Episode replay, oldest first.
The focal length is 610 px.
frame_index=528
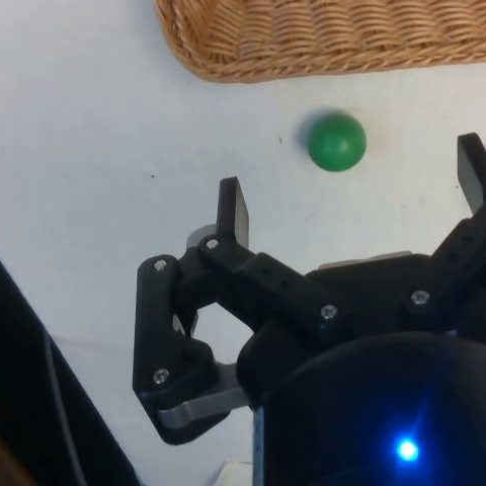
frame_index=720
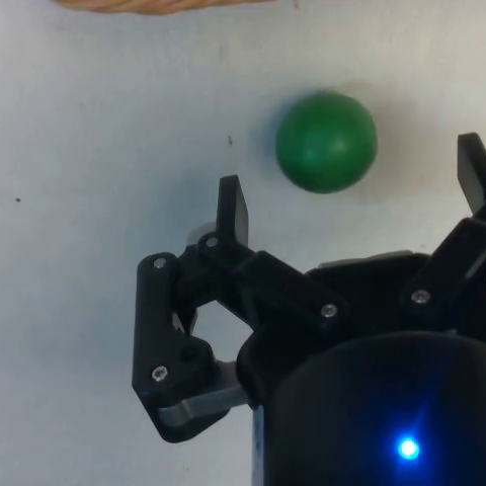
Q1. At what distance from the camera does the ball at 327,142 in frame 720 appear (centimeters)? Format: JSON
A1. {"answer_cm": 25.0}

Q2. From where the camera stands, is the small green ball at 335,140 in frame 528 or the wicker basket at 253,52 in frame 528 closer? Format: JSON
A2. {"answer": "wicker basket"}

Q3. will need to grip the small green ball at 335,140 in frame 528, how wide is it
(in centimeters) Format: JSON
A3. {"answer_cm": 4.2}

